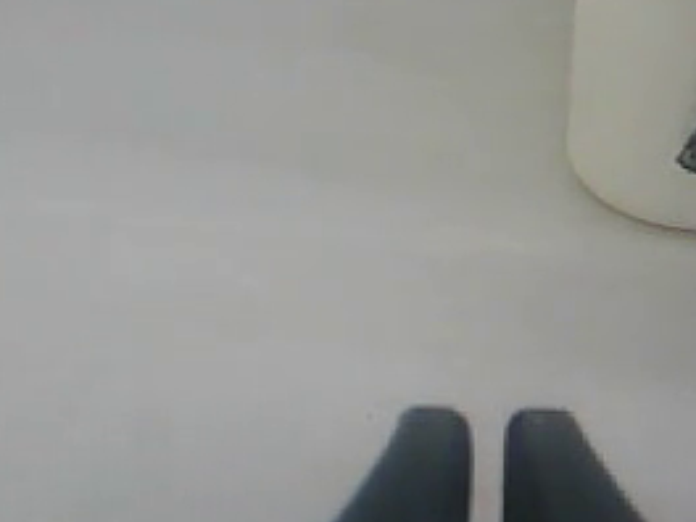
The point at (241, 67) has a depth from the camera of 59.5 centimetres.
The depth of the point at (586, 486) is 9.6 centimetres.
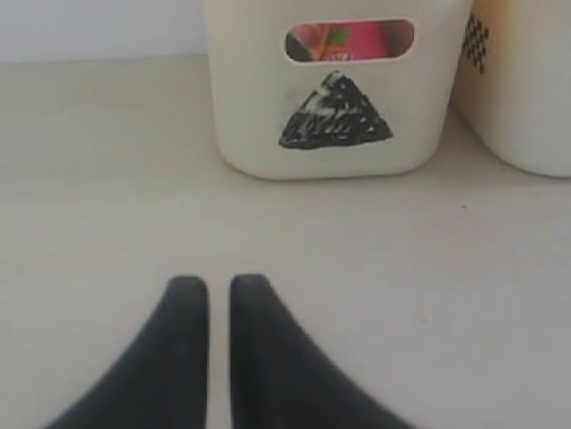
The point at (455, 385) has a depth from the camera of 37.0 centimetres.
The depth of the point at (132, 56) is 67.1 centimetres.
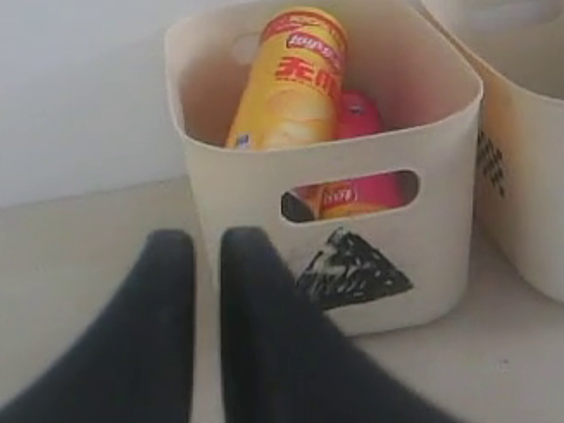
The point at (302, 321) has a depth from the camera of 9.2 centimetres.
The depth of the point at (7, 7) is 62.4 centimetres.
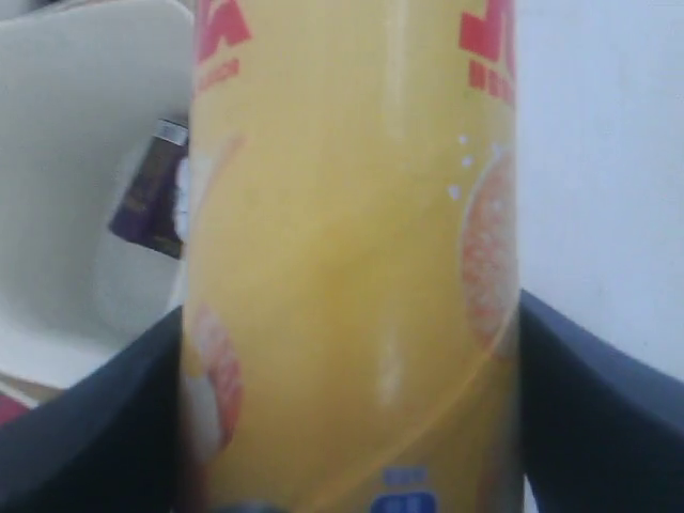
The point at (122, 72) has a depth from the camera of 33.5 centimetres.
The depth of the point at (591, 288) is 26.6 centimetres.
